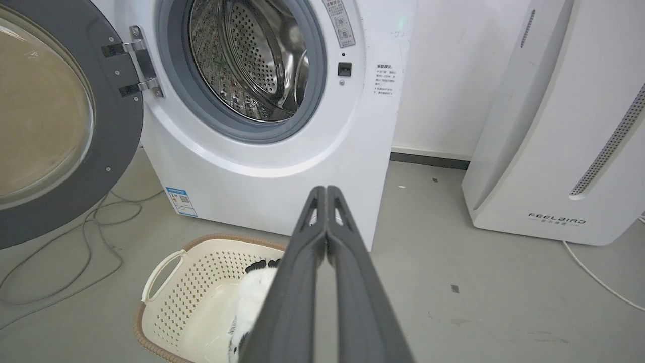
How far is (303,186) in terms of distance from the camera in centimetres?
56.8

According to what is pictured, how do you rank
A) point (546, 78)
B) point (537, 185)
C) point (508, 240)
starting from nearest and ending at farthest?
1. point (546, 78)
2. point (537, 185)
3. point (508, 240)

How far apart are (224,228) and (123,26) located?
0.54 meters

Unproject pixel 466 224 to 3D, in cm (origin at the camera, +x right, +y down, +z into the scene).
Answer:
(45.5, 14.2, 76.9)

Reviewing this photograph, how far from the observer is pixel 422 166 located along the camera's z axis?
3.349ft

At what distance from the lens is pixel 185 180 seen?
26.08 inches

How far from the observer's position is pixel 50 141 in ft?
1.31

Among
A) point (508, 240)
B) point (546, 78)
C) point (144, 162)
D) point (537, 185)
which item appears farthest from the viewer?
point (144, 162)

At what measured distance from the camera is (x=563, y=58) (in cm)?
43.9

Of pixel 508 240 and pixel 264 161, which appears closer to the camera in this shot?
pixel 264 161

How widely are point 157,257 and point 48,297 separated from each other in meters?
0.27

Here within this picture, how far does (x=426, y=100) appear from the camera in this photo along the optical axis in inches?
34.15

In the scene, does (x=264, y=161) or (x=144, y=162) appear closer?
(x=264, y=161)

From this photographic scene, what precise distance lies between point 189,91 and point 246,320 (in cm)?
47.4

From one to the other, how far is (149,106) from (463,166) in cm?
105.1

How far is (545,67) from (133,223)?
1165 millimetres

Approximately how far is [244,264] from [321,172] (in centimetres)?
28.3

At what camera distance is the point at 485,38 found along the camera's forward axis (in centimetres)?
72.0

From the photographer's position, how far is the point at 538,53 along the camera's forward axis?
1.613ft

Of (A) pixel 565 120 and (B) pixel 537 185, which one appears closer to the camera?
(A) pixel 565 120

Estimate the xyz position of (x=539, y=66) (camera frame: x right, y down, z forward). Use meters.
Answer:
(0.445, -0.228, 0.488)

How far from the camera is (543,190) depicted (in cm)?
60.1

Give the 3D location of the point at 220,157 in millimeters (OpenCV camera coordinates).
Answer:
(-243, -52, 599)
